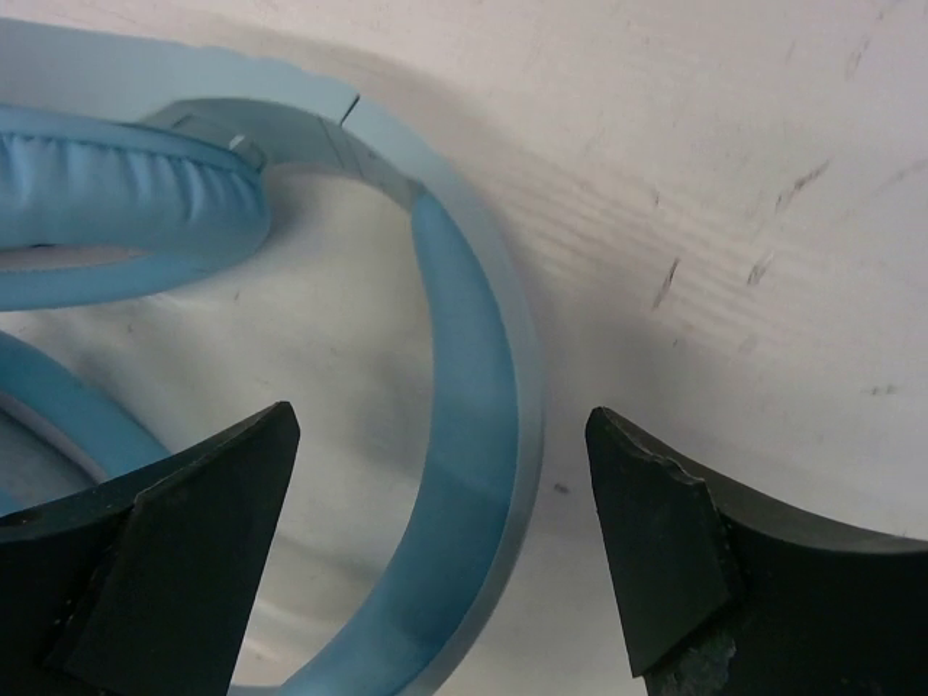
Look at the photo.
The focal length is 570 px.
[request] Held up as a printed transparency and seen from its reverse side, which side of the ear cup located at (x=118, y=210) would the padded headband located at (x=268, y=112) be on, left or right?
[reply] Left.
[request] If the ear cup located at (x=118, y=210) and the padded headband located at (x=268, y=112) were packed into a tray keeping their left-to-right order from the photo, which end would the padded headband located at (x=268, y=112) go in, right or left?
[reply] Right.
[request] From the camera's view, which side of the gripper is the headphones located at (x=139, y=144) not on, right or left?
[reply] Right.
